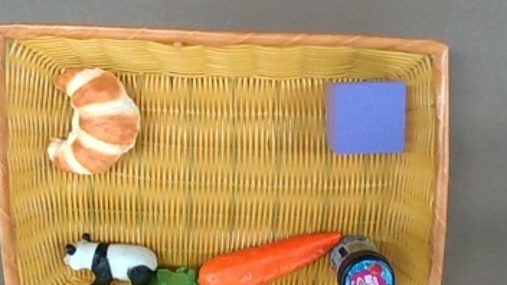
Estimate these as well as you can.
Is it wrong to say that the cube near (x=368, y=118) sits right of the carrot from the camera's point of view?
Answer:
No
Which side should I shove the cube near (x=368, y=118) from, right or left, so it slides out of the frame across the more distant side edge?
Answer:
Right
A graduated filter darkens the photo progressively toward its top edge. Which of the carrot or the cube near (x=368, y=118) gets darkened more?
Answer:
The cube
